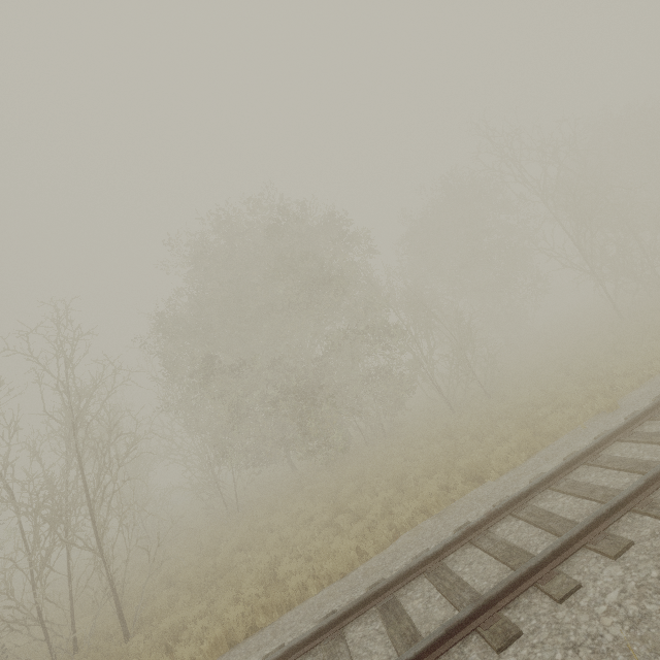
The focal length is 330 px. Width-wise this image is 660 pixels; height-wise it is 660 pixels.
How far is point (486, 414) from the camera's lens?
45.1 ft

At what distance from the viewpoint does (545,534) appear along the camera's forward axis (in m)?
5.33

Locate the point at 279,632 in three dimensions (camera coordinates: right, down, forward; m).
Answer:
(-0.94, 5.71, 6.23)

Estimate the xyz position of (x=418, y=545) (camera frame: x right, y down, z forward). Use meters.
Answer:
(1.85, 4.51, 6.92)

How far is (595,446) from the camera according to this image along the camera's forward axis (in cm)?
682

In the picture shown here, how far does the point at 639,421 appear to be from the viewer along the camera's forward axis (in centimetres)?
716

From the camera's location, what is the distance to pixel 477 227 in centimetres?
2748

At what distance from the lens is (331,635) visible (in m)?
5.23

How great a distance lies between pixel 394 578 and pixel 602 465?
4475 mm

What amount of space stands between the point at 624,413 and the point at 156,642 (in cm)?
1324

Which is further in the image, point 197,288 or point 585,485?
point 197,288

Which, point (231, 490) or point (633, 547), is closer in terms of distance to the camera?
point (633, 547)

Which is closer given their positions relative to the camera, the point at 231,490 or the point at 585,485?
the point at 585,485

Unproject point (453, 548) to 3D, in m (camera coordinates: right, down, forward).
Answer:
(2.21, 3.91, 5.91)

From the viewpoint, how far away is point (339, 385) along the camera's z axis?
17953mm

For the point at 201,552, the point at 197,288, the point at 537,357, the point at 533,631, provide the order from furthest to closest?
the point at 537,357
the point at 197,288
the point at 201,552
the point at 533,631

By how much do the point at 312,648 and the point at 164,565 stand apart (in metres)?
12.7

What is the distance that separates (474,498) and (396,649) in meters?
4.08

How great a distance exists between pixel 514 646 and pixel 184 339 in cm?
1836

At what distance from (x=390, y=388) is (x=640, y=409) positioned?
39.4 feet

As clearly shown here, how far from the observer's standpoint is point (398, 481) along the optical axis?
1152 centimetres

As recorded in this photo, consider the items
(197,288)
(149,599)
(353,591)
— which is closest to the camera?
(353,591)
